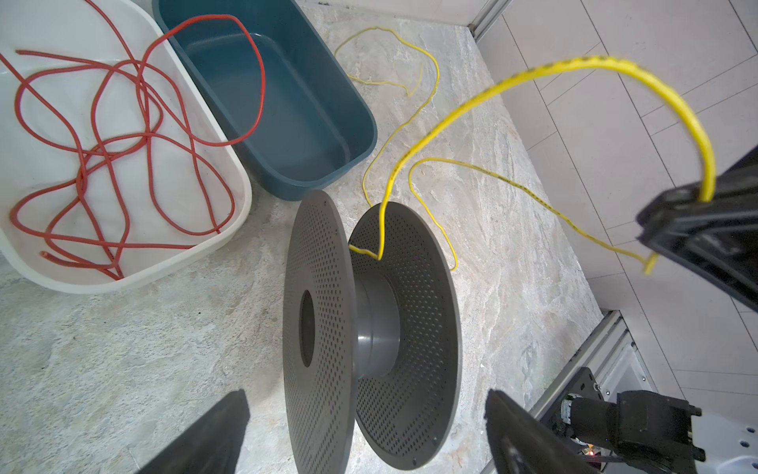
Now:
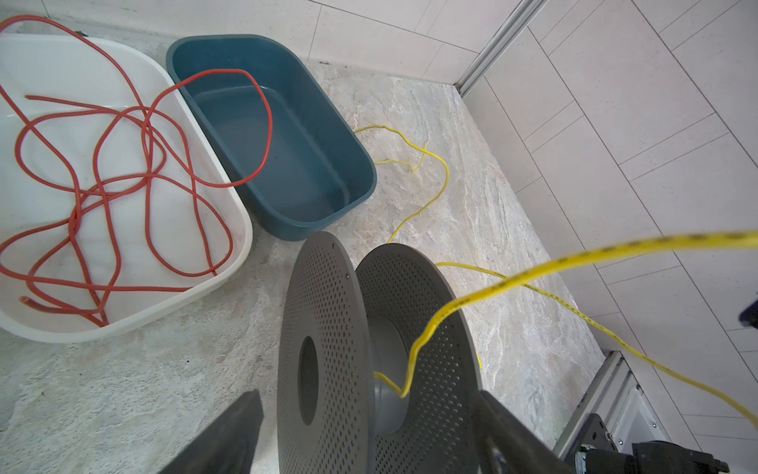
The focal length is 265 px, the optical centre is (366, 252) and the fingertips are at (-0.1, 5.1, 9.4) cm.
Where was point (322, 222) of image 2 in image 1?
[321, 182]
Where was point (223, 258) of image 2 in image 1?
[226, 218]
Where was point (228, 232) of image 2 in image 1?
[229, 191]
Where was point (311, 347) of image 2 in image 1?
[309, 300]
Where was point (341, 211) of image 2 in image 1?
[340, 170]
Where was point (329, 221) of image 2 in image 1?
[329, 180]
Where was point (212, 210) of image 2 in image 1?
[212, 169]
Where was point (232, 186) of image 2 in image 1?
[229, 144]
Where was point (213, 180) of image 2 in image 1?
[210, 138]
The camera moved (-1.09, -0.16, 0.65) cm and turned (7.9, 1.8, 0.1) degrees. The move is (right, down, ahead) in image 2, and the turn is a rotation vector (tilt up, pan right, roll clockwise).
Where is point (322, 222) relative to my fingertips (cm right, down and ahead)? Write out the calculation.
Same point in image 1: (321, 182)
Lens distortion: small
Corrected for the turn = (321, 182) rotated by (-7.9, -1.8, -0.1) degrees = (314, 220)
Shift in x = 314 − 322 = -8 px, too small to triangulate
Depth ≈ 28.7 cm
Right of the camera ≈ -4.8 cm
Down from the camera ≈ -3.0 cm
From the fingertips = (right, down, depth) − fingertips = (-4.8, -3.0, 28.7) − (-0.1, 5.1, 9.4) = (-4.7, -8.1, 19.3) cm
Between the fingers? no
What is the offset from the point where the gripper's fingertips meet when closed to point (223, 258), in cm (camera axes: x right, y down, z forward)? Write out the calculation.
Same point in image 1: (226, 218)
Lens distortion: small
Corrected for the turn = (226, 218) rotated by (-7.9, -1.8, -0.1) degrees = (216, 255)
Shift in x = 216 − 223 = -7 px, too small to triangulate
Depth ≈ 27.1 cm
Right of the camera = (x − centre x) × depth / focal length = (223 − 366) × 27.1 / 265 = -14.6 cm
Down from the camera = (y − centre y) × depth / focal length = (258 − 252) × 27.1 / 265 = 0.6 cm
From the fingertips = (right, down, depth) − fingertips = (-14.6, 0.6, 27.1) − (-0.1, 5.1, 9.4) = (-14.5, -4.5, 17.7) cm
Between the fingers? no
